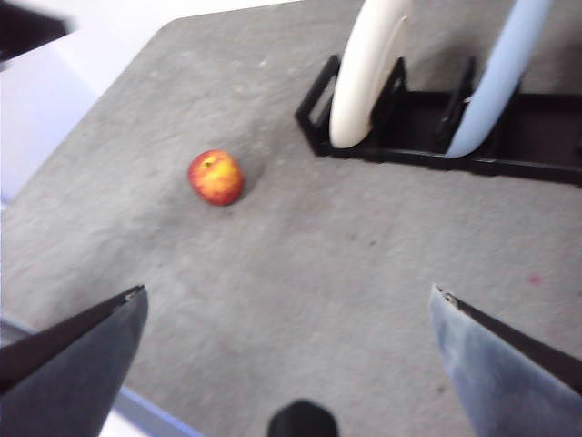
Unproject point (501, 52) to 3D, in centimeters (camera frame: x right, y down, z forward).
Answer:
(15.6, -12.7, 31.6)

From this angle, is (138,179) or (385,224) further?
(138,179)

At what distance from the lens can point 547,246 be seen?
388 mm

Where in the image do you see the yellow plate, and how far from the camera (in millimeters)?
[368, 74], 409 millimeters

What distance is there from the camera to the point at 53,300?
0.613m

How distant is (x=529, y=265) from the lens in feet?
1.262

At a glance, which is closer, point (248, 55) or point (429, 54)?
point (429, 54)

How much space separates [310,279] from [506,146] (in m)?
0.263

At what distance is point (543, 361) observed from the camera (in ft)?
0.292

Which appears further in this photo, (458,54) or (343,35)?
(343,35)

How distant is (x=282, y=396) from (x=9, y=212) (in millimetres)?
712

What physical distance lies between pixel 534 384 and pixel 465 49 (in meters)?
0.594

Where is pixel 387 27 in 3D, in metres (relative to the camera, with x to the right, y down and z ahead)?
(0.085, -0.180, 0.391)

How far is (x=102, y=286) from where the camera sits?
23.25 inches

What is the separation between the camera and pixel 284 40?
0.780m

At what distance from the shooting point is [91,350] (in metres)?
0.096

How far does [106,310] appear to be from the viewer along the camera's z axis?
10.5 cm

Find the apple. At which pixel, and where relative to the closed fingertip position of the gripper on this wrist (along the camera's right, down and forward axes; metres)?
(216, 177), offset (-0.108, -0.078, 0.408)

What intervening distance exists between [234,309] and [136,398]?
14.5 cm

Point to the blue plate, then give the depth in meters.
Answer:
[496,76], 0.326 meters
